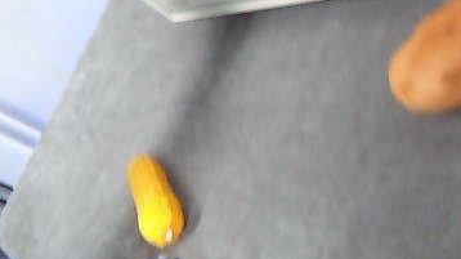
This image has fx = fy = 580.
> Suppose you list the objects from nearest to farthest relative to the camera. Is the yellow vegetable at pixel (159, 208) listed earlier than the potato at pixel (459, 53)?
No.
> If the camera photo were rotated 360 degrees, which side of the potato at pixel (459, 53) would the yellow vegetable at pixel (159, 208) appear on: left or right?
Left.
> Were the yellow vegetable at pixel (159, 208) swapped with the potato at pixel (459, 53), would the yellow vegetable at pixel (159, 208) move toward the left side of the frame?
No.
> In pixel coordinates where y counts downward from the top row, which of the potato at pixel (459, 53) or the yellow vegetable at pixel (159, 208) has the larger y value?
The yellow vegetable.
